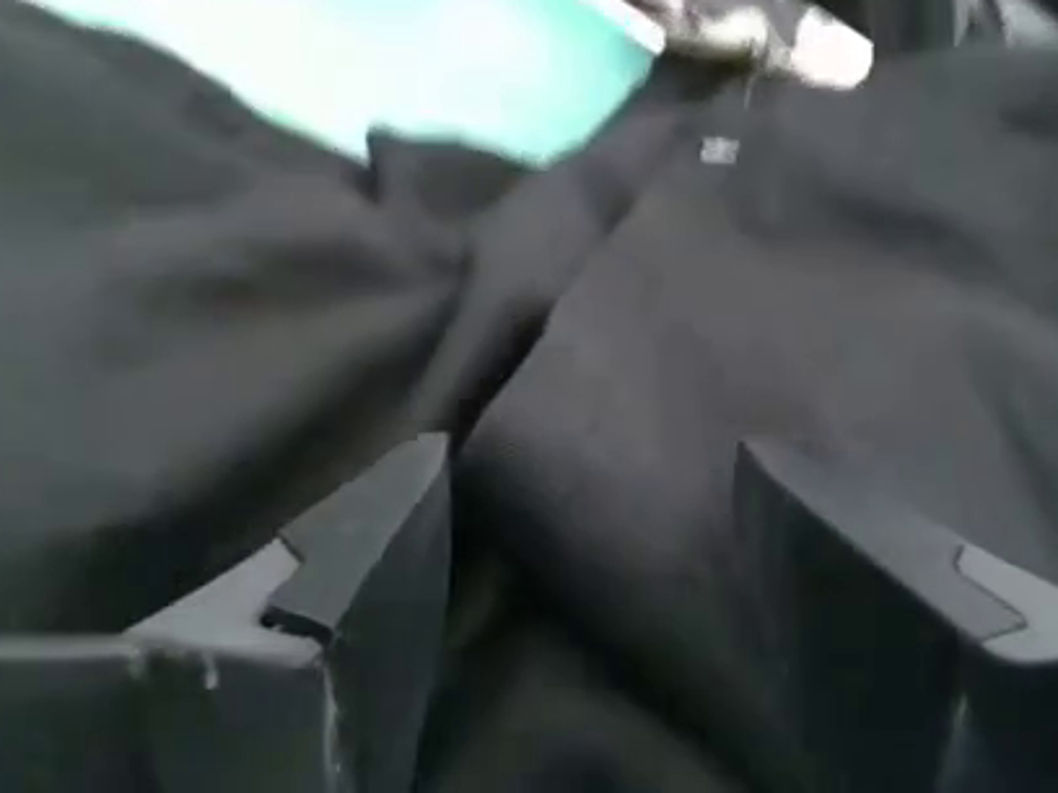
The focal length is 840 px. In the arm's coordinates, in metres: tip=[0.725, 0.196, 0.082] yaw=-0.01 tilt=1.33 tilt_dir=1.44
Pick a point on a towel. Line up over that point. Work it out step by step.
Towel: pixel (553, 353)
Where the gripper would land: (529, 559)
Gap right in the picture ≈ -0.003 m
Gap up in the picture ≈ 0.029 m
Picture right, in the arm's axes = (cos(yaw), sin(yaw)) = (cos(-0.01), sin(-0.01)) = (1.000, -0.010)
Picture up, in the arm's axes = (-sin(yaw), cos(yaw)) = (0.010, 1.000)
Move = gap right × picture right + gap up × picture up = -0.003 × (1.000, -0.010) + 0.029 × (0.010, 1.000) = (-0.003, 0.029) m
Goal = tip + move = (0.725, 0.196) + (-0.003, 0.029) = (0.722, 0.225) m
Length of the move = √((-0.003)² + 0.029²) = 0.029 m
Lined up before moving (within 0.02 m)? 0.029 ≥ 0.02, so no
